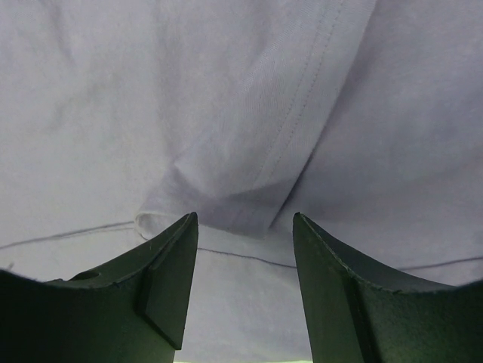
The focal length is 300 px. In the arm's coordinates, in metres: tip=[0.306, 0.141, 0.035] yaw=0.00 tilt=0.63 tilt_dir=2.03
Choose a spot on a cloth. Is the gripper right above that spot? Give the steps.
Cloth: at (245, 113)
Spot straight below the gripper: (256, 206)
Offset right in the image: about -0.007 m
Offset up in the image: about 0.051 m
Image right, in the arm's axes = (cos(yaw), sin(yaw)) = (cos(0.00), sin(0.00)) = (1.000, 0.000)
Image up, in the arm's axes = (-sin(yaw), cos(yaw)) = (0.000, 1.000)
Move = offset right * image right + offset up * image up = -0.007 * (1.000, 0.000) + 0.051 * (0.000, 1.000) = (-0.007, 0.051) m
Target = tip + move = (0.306, 0.141) + (-0.007, 0.051) = (0.299, 0.192) m
Distance to move = sqrt((-0.007)^2 + 0.051^2) = 0.051 m
Lined up (within 0.02 m)? 0.051 >= 0.02, so no
